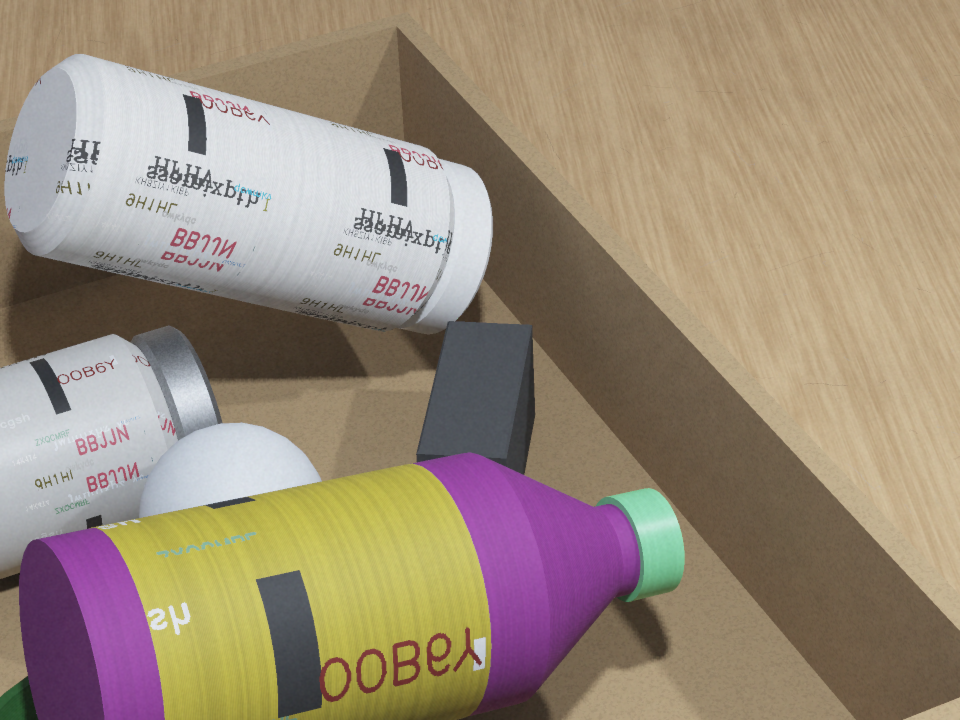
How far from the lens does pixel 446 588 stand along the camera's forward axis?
636 millimetres

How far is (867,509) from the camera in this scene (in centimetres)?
68.9

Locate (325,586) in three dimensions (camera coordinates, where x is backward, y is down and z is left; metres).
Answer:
(-0.624, 0.057, 0.039)

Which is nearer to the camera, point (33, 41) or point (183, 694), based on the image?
point (183, 694)

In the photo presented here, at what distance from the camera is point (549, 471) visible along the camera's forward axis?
82.0 centimetres

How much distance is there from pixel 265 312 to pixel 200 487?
183 mm

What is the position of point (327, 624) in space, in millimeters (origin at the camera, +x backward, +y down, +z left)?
(-622, 66, 38)

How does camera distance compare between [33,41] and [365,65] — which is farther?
[33,41]

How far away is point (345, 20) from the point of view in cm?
107.2

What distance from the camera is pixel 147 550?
24.32 inches

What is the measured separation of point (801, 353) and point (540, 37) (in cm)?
24.3

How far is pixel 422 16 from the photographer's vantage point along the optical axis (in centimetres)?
107.2

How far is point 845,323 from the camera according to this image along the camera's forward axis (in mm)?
883

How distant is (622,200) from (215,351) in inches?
6.88

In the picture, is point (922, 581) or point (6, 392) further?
point (6, 392)

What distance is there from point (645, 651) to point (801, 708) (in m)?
0.051

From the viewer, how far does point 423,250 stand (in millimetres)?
799
